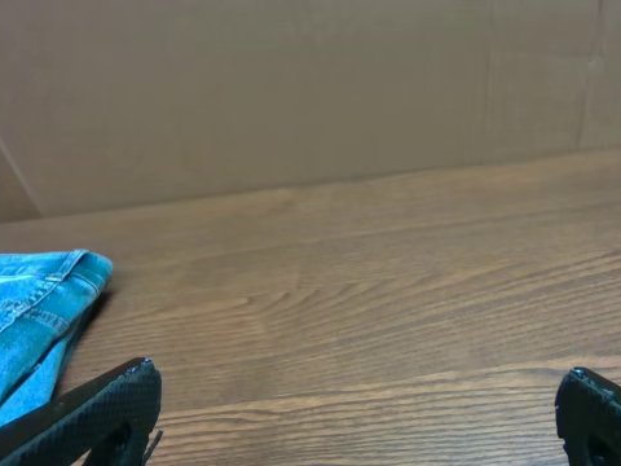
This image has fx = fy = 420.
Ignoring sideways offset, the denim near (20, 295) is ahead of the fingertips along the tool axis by 214 mm.
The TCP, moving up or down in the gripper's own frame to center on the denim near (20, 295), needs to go 124 mm down.
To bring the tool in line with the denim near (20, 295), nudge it left.
